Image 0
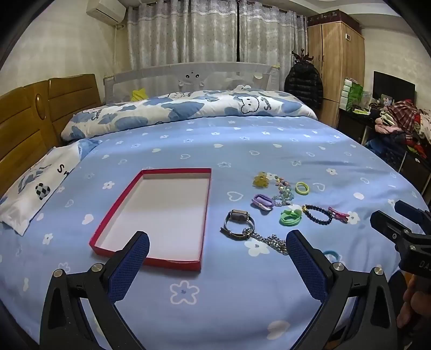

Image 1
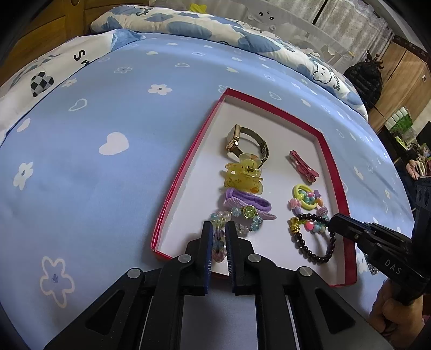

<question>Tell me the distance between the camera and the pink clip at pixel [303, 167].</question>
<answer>The pink clip at pixel [303, 167] appears at a camera distance of 22.0 cm.</answer>
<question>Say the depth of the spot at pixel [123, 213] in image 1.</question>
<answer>The depth of the spot at pixel [123, 213] in image 1 is 12.5 cm.</answer>
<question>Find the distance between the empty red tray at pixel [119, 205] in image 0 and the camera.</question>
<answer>Judging by eye, the empty red tray at pixel [119, 205] in image 0 is 33.5 cm from the camera.</answer>
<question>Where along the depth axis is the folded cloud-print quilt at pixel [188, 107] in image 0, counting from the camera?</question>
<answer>The folded cloud-print quilt at pixel [188, 107] in image 0 has a depth from the camera of 98.5 cm.</answer>
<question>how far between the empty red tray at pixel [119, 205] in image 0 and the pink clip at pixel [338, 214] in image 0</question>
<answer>The vector from the empty red tray at pixel [119, 205] in image 0 to the pink clip at pixel [338, 214] in image 0 has a length of 50.3 cm.</answer>
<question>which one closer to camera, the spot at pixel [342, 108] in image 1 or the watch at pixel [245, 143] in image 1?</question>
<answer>Of the watch at pixel [245, 143] in image 1 and the spot at pixel [342, 108] in image 1, the one nearer the lens is the watch at pixel [245, 143] in image 1.</answer>
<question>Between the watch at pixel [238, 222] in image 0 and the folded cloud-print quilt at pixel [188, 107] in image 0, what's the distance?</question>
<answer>The distance separating the watch at pixel [238, 222] in image 0 and the folded cloud-print quilt at pixel [188, 107] in image 0 is roughly 90.5 cm.</answer>
